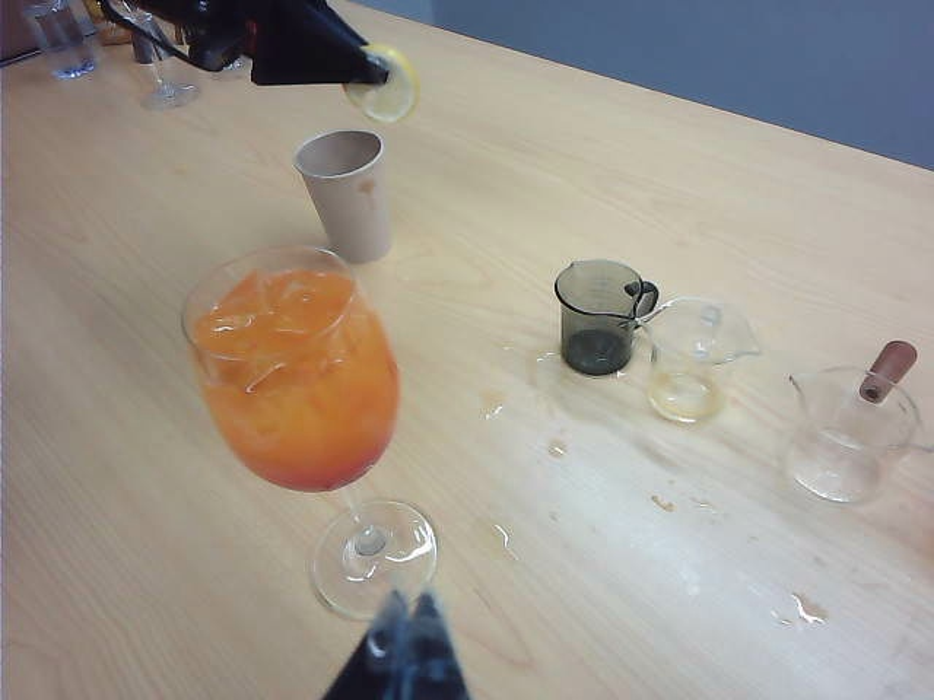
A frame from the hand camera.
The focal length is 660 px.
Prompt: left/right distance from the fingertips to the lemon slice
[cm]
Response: 5.8 cm left

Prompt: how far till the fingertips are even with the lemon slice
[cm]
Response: 41.3 cm

